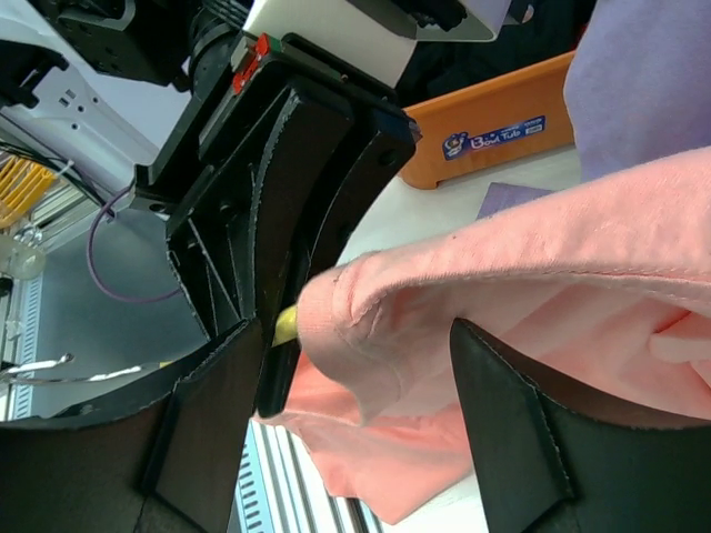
<question>Report the depth value at point column 507, row 47. Tell me briefly.</question>
<answer>47.6 cm, roughly.</answer>
<question>Please give distance of point column 229, row 500 from point column 507, row 47. Answer in a sentence.</question>
<answer>The distance is about 51.5 cm.</answer>
<question>Is point column 24, row 381 at a shallower depth than point column 640, row 158?</question>
<answer>No</answer>
